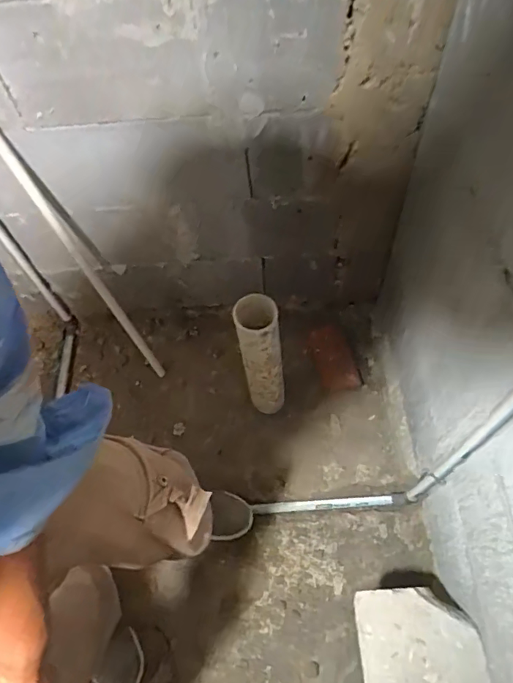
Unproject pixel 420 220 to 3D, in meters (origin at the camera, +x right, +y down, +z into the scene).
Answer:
(0.379, -0.279, 1.091)

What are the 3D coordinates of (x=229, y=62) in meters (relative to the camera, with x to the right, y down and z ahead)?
(-0.045, -0.463, 0.793)

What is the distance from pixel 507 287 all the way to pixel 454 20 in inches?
16.06

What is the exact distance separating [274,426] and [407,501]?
1.269ft

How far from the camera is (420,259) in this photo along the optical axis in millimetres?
1139

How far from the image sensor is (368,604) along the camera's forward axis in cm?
82.6

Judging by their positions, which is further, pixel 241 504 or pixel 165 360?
pixel 165 360

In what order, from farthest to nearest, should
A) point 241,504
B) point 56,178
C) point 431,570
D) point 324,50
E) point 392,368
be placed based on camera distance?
point 392,368, point 241,504, point 431,570, point 56,178, point 324,50

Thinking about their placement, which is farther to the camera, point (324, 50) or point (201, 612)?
point (201, 612)

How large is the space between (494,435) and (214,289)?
856mm

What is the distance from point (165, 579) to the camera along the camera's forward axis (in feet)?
3.598

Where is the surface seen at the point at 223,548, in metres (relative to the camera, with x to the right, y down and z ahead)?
(-0.079, 0.501, 1.135)

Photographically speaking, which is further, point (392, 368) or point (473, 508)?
point (392, 368)

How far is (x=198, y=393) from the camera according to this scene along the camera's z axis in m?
1.370

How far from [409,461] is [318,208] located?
0.642 m

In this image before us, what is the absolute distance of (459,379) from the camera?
113.7cm

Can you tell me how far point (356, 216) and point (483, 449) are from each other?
0.595 meters

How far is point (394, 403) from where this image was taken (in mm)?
1237

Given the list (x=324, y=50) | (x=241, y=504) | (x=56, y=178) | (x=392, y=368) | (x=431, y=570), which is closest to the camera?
(x=324, y=50)

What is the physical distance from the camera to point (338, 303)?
1325 millimetres

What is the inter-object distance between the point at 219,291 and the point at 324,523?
0.683 meters

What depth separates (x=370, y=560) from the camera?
110.9 centimetres

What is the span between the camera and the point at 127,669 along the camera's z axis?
101.4 centimetres
